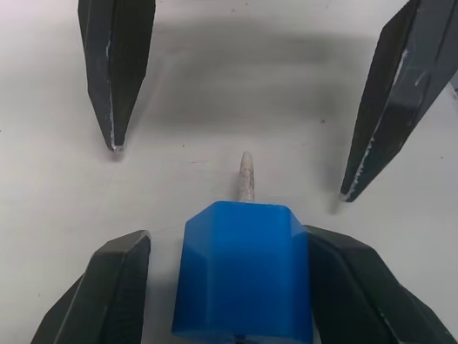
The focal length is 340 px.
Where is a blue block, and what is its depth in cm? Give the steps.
Pixel: (243, 289)
Edges: (242, 339), (251, 203)
Span in the image = sqrt((251 - 242)^2 + (339 - 203)^2) = 136 px
Physical span: about 3.1 cm
Depth = focal length * physical span / span in the image = 340 * 3.1 / 136 = 7.8 cm
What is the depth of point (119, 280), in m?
0.066
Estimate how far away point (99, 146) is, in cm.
11.9
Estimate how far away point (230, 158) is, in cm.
11.7
